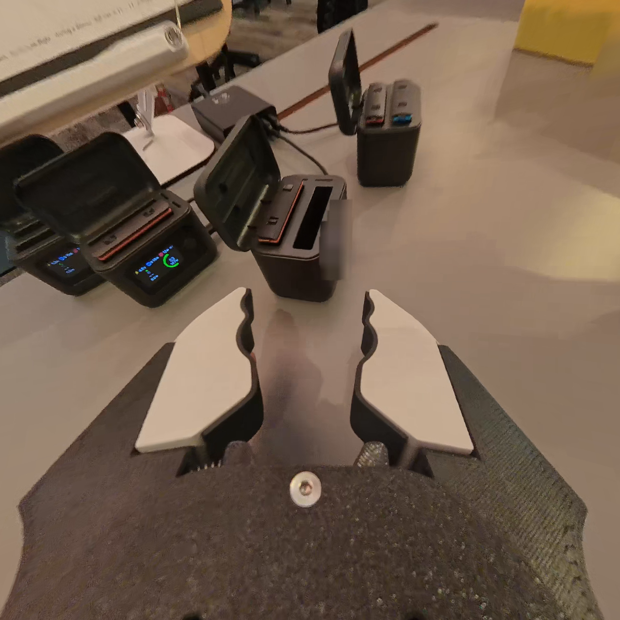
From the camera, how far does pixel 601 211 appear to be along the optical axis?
189mm

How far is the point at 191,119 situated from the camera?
0.367m

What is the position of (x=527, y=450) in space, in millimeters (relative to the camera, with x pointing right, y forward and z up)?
(50, 60, -32)

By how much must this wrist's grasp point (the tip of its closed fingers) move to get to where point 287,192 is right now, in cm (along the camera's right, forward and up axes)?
(-1.4, 2.5, 6.7)

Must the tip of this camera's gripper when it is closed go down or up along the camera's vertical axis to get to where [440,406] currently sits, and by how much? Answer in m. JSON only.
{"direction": "down", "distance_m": 0.035}

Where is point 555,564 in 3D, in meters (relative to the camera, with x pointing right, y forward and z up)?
(0.042, 0.044, -0.043)

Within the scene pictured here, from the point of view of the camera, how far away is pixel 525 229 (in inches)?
7.51

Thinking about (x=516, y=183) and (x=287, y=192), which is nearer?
(x=287, y=192)

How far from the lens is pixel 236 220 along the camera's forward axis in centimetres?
15.6

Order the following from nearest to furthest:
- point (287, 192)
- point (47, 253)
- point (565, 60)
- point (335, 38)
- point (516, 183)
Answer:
point (287, 192) < point (47, 253) < point (516, 183) < point (565, 60) < point (335, 38)

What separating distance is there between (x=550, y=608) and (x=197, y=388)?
7.8cm

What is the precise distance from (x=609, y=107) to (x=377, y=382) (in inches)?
14.71

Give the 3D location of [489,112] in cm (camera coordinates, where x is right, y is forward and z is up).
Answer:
(18.6, 26.9, 20.4)

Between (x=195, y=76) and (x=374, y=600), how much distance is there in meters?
3.384

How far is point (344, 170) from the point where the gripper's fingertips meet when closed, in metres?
0.178

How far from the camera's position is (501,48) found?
1.091ft

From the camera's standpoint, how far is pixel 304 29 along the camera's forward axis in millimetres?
2599

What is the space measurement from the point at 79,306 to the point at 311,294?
7.92 inches

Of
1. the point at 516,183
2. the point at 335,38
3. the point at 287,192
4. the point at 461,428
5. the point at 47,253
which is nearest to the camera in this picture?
the point at 461,428

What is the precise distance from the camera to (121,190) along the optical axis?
19.5 centimetres

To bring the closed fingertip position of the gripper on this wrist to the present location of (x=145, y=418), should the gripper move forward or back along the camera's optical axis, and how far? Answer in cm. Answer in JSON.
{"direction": "back", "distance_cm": 7.9}

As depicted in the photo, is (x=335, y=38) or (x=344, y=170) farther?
(x=335, y=38)

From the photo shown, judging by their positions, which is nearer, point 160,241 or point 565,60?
point 160,241

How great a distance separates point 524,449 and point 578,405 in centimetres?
11.4

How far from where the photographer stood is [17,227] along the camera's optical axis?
206 mm

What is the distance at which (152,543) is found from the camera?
0.042 meters

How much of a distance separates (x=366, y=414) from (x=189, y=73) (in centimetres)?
346.3
